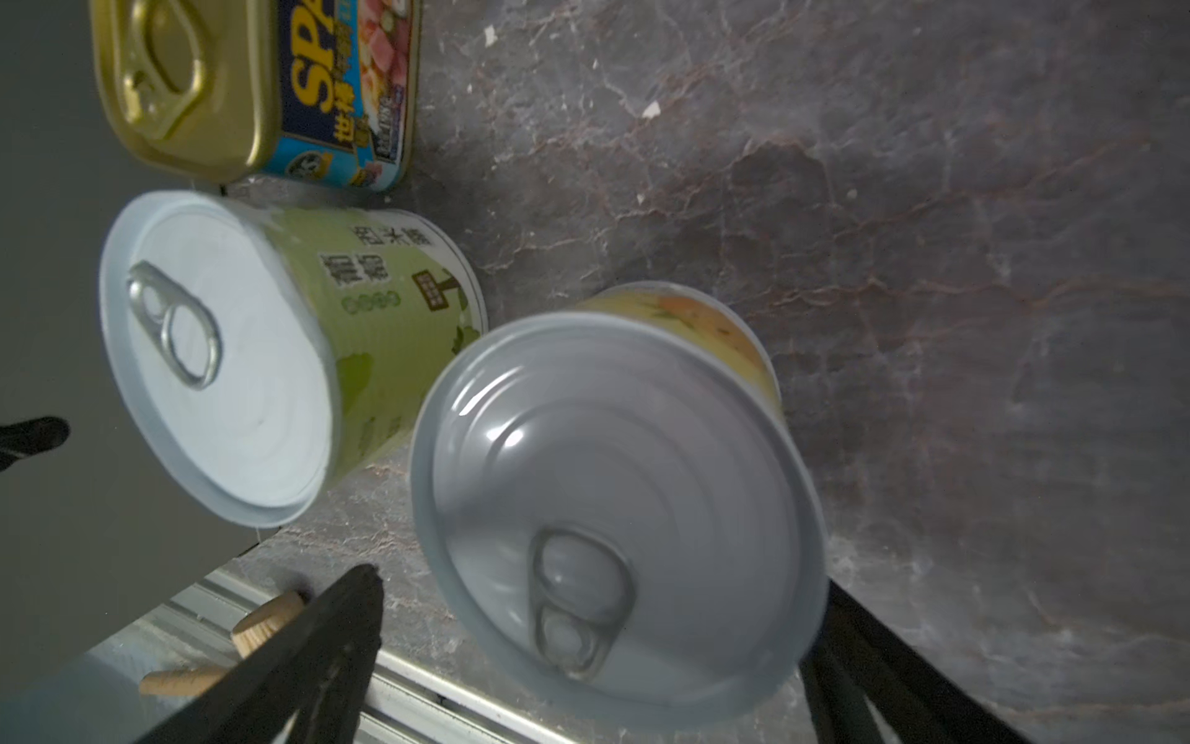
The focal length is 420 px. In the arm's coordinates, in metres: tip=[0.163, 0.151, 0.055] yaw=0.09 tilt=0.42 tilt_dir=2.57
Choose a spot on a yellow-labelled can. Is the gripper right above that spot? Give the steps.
Yellow-labelled can: pixel (618, 515)
Where the gripper would land: (580, 594)
Offset right in the picture ~ 0.013 m
Offset up in the picture ~ 0.030 m
Picture right, in the arm's axes = (cos(yaw), sin(yaw)) = (cos(0.09), sin(0.09)) = (0.996, 0.090)
Picture up, in the arm's axes = (-sin(yaw), cos(yaw)) = (-0.090, 0.996)
Move = offset right * picture right + offset up * picture up = 0.013 * (0.996, 0.090) + 0.030 * (-0.090, 0.996) = (0.010, 0.031) m
New position = tip + move = (0.163, 0.151) + (0.010, 0.031) = (0.173, 0.182) m
Distance to move = sqrt(0.010**2 + 0.031**2) = 0.033 m
Lined up (within 0.02 m)? 0.033 >= 0.02, so no
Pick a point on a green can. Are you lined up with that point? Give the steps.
Green can: pixel (258, 348)
Where the gripper would land: (580, 594)
Offset right in the picture ~ -0.071 m
Offset up in the picture ~ 0.051 m
Picture right, in the arm's axes = (cos(yaw), sin(yaw)) = (cos(0.09), sin(0.09)) = (0.996, 0.090)
Picture up, in the arm's axes = (-sin(yaw), cos(yaw)) = (-0.090, 0.996)
Move = offset right * picture right + offset up * picture up = -0.071 * (0.996, 0.090) + 0.051 * (-0.090, 0.996) = (-0.075, 0.044) m
New position = tip + move = (0.163, 0.151) + (-0.075, 0.044) = (0.088, 0.195) m
Distance to move = sqrt((-0.075)**2 + 0.044**2) = 0.087 m
Lined up (within 0.02 m)? 0.087 >= 0.02, so no
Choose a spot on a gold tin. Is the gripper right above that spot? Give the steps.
Gold tin: pixel (193, 84)
Where the gripper would land: (580, 594)
Offset right in the picture ~ -0.092 m
Offset up in the picture ~ 0.106 m
Picture right, in the arm's axes = (cos(yaw), sin(yaw)) = (cos(0.09), sin(0.09)) = (0.996, 0.090)
Picture up, in the arm's axes = (-sin(yaw), cos(yaw)) = (-0.090, 0.996)
Move = offset right * picture right + offset up * picture up = -0.092 * (0.996, 0.090) + 0.106 * (-0.090, 0.996) = (-0.101, 0.097) m
New position = tip + move = (0.163, 0.151) + (-0.101, 0.097) = (0.062, 0.248) m
Distance to move = sqrt((-0.101)**2 + 0.097**2) = 0.140 m
Lined up (within 0.02 m)? 0.140 >= 0.02, so no
